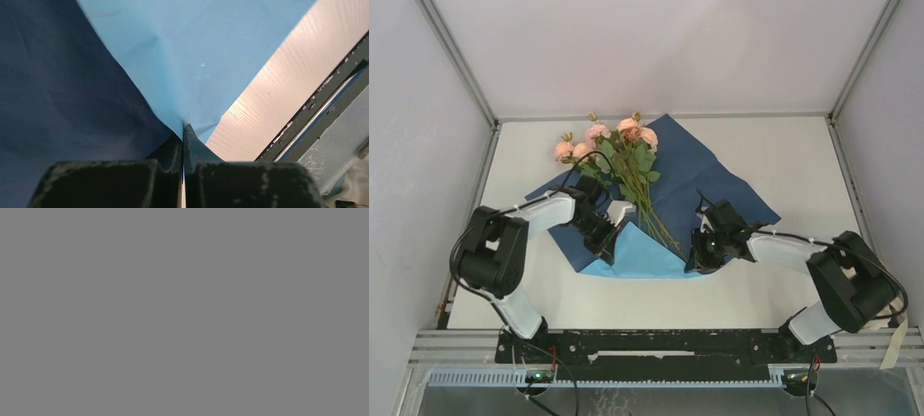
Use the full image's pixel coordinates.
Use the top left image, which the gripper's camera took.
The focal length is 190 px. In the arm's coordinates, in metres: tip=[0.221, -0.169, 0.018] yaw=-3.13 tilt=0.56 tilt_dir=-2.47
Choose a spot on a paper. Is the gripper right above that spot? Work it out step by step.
Paper: at (182, 65)
Spot straight below the gripper: (178, 119)
Gap right in the image ≈ 0.008 m
Gap up in the image ≈ 0.046 m
Image right, in the arm's axes = (cos(yaw), sin(yaw)) = (cos(-3.13), sin(-3.13)) = (-1.000, -0.012)
Image up, in the arm's axes = (-sin(yaw), cos(yaw)) = (0.012, -1.000)
Move = gap right · image right + gap up · image up = 0.008 · (-1.000, -0.012) + 0.046 · (0.012, -1.000) = (-0.007, -0.046) m
New position = tip + move = (0.221, -0.169) + (-0.007, -0.046) = (0.214, -0.215) m
Distance to move = √((-0.007)² + (-0.046)²) = 0.047 m
Lined up (within 0.02 m)? 0.047 ≥ 0.02, so no
